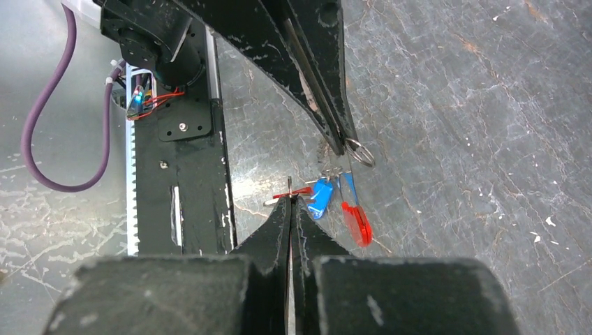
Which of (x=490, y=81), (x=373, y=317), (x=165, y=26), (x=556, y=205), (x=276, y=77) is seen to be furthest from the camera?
(x=490, y=81)

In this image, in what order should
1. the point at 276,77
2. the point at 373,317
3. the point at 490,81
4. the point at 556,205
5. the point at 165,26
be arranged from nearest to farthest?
the point at 373,317, the point at 276,77, the point at 165,26, the point at 556,205, the point at 490,81

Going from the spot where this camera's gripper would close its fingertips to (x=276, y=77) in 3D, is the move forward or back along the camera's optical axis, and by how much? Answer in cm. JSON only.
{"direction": "back", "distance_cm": 2.6}

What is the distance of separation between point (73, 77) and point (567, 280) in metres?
0.654

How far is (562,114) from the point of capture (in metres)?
0.359

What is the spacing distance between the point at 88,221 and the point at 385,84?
40.8 centimetres

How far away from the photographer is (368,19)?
1.348 ft

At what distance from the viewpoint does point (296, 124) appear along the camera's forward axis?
0.381m

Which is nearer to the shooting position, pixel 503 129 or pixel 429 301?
pixel 429 301

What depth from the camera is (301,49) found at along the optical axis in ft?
0.384

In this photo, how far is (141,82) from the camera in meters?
0.409

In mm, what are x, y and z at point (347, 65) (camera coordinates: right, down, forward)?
(69, -135, 396)

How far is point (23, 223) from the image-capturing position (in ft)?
1.217

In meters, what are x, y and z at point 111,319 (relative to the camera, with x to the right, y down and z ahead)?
(-0.018, 0.015, 0.030)

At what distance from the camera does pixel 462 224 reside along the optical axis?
33.7 cm

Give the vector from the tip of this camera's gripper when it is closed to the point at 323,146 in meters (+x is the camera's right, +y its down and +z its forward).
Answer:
(0.037, -0.043, 0.221)

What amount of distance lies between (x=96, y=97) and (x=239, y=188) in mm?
242

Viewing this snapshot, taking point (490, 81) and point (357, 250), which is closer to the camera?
point (357, 250)

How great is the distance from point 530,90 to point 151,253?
499 mm

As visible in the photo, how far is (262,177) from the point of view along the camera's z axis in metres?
0.367

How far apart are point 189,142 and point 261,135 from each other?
9.2cm

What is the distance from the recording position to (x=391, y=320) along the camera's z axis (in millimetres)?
30

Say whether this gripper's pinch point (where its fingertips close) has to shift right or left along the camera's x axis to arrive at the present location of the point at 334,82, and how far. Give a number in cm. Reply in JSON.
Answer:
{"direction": "right", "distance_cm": 1.8}

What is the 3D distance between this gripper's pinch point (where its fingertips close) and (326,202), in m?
0.203

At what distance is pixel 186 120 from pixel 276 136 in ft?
0.380

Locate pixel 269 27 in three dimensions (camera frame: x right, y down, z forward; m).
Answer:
(-0.009, -0.049, 0.104)
